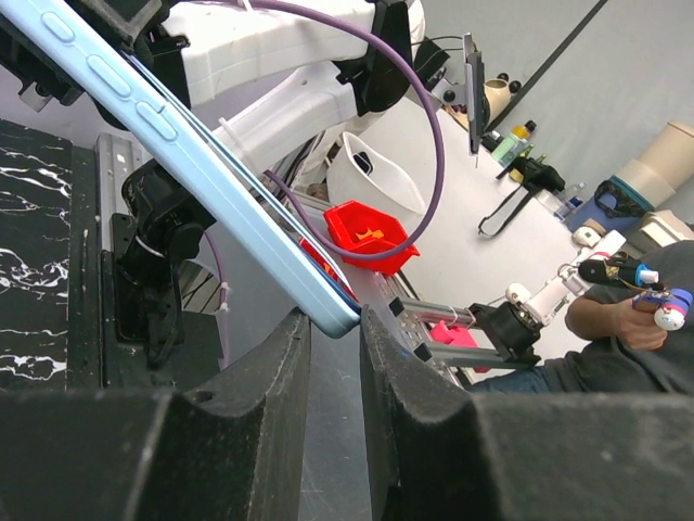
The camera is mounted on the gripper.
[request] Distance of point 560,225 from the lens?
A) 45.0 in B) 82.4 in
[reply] B) 82.4 in
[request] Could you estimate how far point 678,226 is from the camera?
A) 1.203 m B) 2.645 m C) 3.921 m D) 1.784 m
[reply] D) 1.784 m
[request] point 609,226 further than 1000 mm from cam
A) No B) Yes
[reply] B) Yes
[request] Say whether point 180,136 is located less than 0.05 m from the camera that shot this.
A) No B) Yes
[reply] A) No
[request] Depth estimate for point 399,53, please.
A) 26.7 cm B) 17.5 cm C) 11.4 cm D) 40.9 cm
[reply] D) 40.9 cm
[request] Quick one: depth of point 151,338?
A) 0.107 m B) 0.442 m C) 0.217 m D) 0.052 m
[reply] B) 0.442 m
